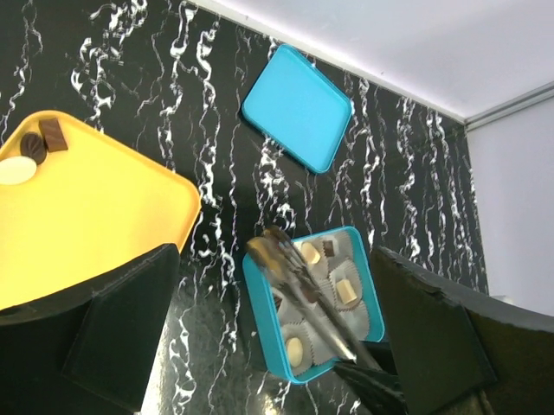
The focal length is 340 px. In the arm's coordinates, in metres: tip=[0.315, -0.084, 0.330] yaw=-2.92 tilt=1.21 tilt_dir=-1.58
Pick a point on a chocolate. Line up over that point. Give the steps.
Chocolate: at (50, 129)
Going straight down, the gripper lands at: (142, 285)
Gap right in the picture ≈ -0.122 m
Gap up in the picture ≈ 0.167 m
Picture right, in the arm's axes = (cos(yaw), sin(yaw)) = (cos(-2.92), sin(-2.92)) = (-0.976, -0.220)
Picture up, in the arm's axes = (-sin(yaw), cos(yaw)) = (0.220, -0.976)
Move = gap right * picture right + gap up * picture up = -0.122 * (-0.976, -0.220) + 0.167 * (0.220, -0.976) = (0.156, -0.136) m
Target = tip + move = (0.315, -0.084) + (0.156, -0.136) = (0.471, -0.220) m
Distance to move = sqrt(0.156^2 + (-0.136)^2) = 0.207 m
Already lined up (within 0.02 m)? 0.207 >= 0.02, so no
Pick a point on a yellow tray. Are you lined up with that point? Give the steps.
Yellow tray: at (99, 205)
Going straight down, the gripper lands at: (142, 285)
Gap right in the picture ≈ -0.060 m
Gap up in the picture ≈ 0.092 m
Picture right, in the arm's axes = (cos(yaw), sin(yaw)) = (cos(-2.92), sin(-2.92)) = (-0.976, -0.220)
Picture up, in the arm's axes = (-sin(yaw), cos(yaw)) = (0.220, -0.976)
Move = gap right * picture right + gap up * picture up = -0.060 * (-0.976, -0.220) + 0.092 * (0.220, -0.976) = (0.079, -0.077) m
Target = tip + move = (0.315, -0.084) + (0.079, -0.077) = (0.394, -0.161) m
Distance to move = sqrt(0.079^2 + (-0.077)^2) = 0.110 m
Lined up (within 0.02 m)? 0.110 >= 0.02, so no
